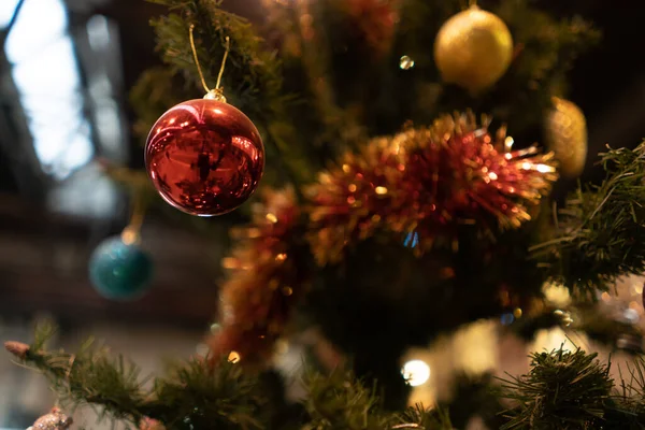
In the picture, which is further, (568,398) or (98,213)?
(98,213)

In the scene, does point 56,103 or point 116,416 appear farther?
point 56,103

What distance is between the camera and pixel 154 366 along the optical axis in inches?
78.5

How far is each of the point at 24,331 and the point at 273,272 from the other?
1.78m

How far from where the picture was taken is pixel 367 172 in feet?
1.57

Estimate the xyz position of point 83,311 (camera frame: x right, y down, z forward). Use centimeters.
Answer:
(-82, 33, 190)

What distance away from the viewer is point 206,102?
0.36 metres

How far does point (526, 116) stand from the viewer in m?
0.56

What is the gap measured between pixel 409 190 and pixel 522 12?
264mm

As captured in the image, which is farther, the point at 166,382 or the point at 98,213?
the point at 98,213

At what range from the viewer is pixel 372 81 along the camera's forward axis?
2.06ft

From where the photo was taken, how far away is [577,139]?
0.55 m

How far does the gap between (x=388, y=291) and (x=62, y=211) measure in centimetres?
145

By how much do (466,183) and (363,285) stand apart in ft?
0.54

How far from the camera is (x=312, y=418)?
411 millimetres

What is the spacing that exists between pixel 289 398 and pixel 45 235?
61.3 inches

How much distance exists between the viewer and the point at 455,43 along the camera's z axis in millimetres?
511

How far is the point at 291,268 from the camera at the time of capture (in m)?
0.53

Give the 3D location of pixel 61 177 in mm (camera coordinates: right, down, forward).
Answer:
(-746, -106, 1580)

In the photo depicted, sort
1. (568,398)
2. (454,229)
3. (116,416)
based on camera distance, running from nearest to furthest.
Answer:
(568,398), (116,416), (454,229)

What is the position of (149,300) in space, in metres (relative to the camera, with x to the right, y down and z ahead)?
(-0.61, 0.30, 1.94)

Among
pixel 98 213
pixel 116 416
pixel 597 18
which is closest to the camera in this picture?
pixel 116 416

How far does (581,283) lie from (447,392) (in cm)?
22
